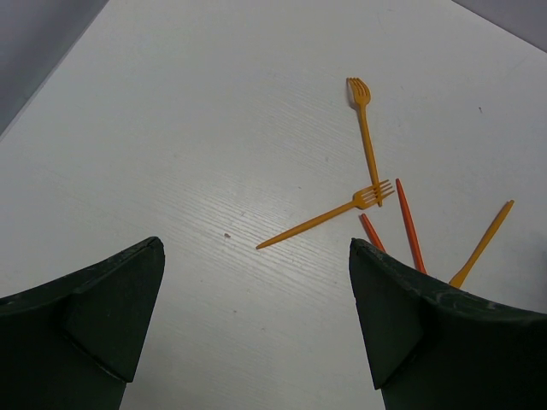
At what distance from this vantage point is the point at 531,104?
19.59 inches

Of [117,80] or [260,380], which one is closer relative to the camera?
[260,380]

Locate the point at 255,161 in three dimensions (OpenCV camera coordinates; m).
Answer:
(-0.013, -0.055, 0.388)

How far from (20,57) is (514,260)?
2.097 ft

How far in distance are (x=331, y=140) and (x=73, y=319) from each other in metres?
0.373

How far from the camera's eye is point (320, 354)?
0.349 m

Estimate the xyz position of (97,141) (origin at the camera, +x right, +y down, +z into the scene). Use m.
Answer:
(-0.182, -0.072, 0.358)

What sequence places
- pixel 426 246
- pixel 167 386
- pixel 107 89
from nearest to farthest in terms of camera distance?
1. pixel 167 386
2. pixel 107 89
3. pixel 426 246

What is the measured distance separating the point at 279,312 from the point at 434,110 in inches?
13.54

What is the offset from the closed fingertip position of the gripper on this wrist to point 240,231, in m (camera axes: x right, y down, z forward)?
(-0.023, 0.008, 0.215)

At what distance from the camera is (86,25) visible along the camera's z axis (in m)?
0.393

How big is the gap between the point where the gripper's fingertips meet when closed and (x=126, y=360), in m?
0.066

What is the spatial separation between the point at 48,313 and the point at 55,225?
305 mm

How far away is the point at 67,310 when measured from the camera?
0.079m

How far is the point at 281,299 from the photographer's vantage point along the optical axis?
35.5cm

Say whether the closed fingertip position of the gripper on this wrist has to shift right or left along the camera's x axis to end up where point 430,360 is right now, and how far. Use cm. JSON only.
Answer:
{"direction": "right", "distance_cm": 4.2}

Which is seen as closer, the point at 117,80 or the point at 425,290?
the point at 425,290

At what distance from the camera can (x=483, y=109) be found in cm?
47.6

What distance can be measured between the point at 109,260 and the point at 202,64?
0.353 meters

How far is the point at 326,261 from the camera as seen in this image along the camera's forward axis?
375 millimetres

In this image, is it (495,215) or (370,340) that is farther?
(495,215)

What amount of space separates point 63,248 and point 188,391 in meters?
0.184

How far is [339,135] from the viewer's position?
41.8 centimetres

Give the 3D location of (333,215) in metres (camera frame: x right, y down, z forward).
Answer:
(0.077, 0.009, 0.387)

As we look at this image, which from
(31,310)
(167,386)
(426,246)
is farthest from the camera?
(426,246)

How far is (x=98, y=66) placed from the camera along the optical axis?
14.96 inches

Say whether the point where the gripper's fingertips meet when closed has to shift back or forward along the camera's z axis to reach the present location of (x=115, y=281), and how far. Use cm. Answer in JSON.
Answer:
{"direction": "back", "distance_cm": 4.6}
